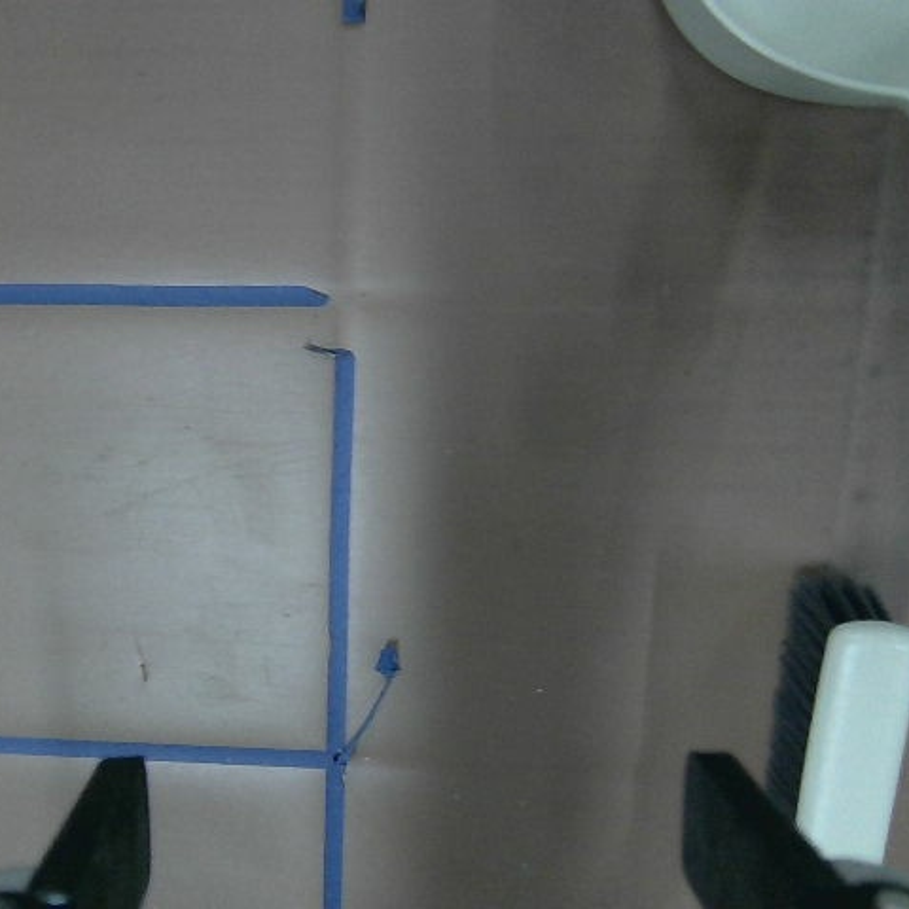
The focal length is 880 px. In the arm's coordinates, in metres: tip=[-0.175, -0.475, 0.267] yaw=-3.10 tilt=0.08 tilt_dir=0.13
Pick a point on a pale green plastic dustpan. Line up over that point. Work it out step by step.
Pale green plastic dustpan: at (832, 52)
Where the gripper would land: (430, 507)
Offset right in the picture ~ 0.178 m
Offset up in the picture ~ 0.202 m
Picture right, in the arm's axes = (cos(yaw), sin(yaw)) = (cos(-3.10), sin(-3.10)) = (-0.999, -0.042)
Picture up, in the arm's axes = (-sin(yaw), cos(yaw)) = (0.042, -0.999)
Move = offset right * picture right + offset up * picture up = 0.178 * (-0.999, -0.042) + 0.202 * (0.042, -0.999) = (-0.169, -0.209) m
New position = tip + move = (-0.175, -0.475) + (-0.169, -0.209) = (-0.344, -0.684) m
Length of the move = sqrt((-0.169)**2 + (-0.209)**2) = 0.269 m
Already lined up (within 0.02 m)? 0.269 >= 0.02, so no
